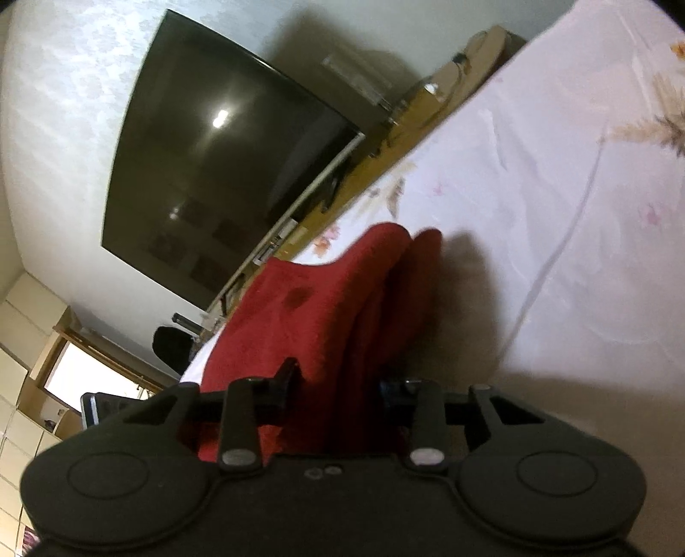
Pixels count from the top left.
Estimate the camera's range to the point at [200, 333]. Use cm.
189.8
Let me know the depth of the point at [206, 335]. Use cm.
163.0
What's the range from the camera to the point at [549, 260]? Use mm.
149
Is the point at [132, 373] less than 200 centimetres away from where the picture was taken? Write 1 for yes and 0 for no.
0
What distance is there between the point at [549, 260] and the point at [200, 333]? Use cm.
202.6
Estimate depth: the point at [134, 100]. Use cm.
73.8
